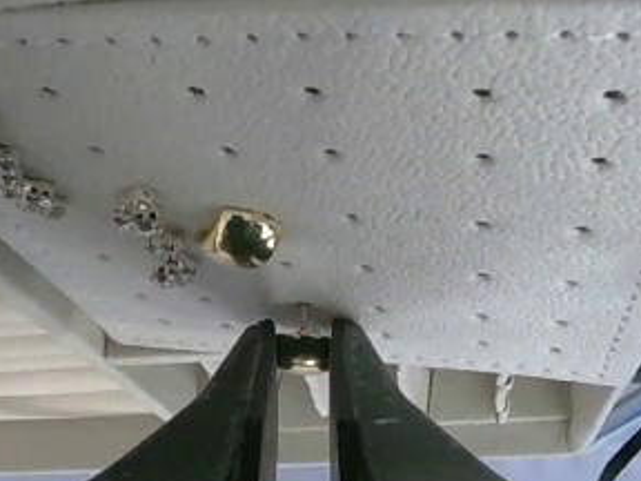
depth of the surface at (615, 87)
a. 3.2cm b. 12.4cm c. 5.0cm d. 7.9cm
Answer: d.
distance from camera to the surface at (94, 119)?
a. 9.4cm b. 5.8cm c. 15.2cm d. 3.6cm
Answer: a.
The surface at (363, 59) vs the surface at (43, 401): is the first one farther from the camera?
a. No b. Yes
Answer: a.
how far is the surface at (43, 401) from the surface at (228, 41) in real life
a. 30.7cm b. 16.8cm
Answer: b.
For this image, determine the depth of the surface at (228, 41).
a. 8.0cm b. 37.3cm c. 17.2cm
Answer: a.
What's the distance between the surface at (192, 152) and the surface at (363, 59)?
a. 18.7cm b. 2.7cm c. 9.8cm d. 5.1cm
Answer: b.
